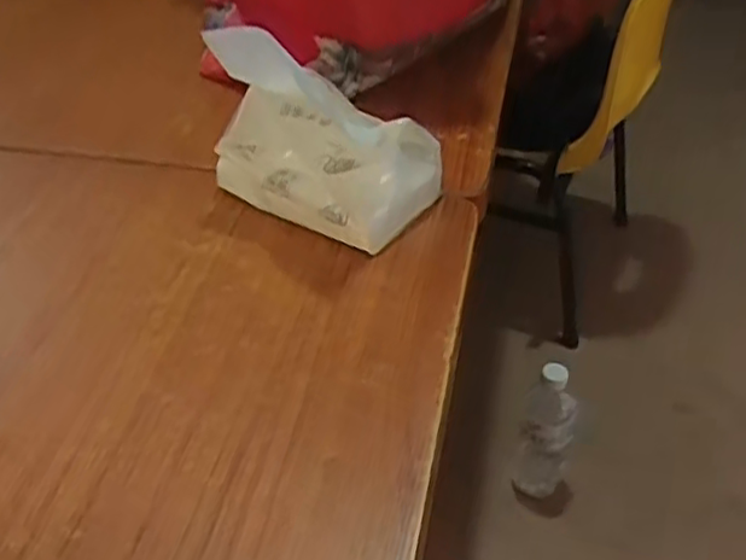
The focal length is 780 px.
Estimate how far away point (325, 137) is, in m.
0.455
